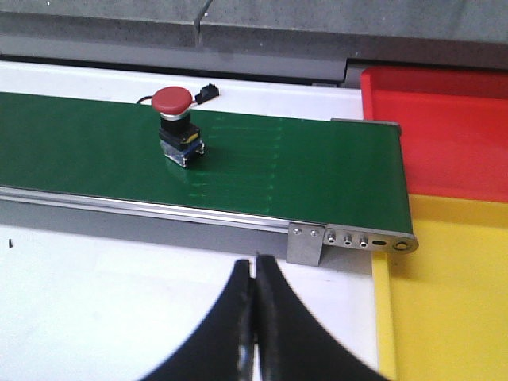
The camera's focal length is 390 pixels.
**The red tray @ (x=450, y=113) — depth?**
It's roughly 55.6cm from the lens.

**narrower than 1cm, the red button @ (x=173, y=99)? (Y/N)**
N.

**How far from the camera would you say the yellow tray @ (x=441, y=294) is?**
Somewhere near 37.4cm.

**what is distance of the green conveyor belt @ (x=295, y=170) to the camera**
The depth is 39.7cm.

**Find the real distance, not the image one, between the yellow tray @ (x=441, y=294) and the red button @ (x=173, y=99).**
It comes to 31.0cm.

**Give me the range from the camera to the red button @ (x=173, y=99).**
Somewhere near 35.6cm.

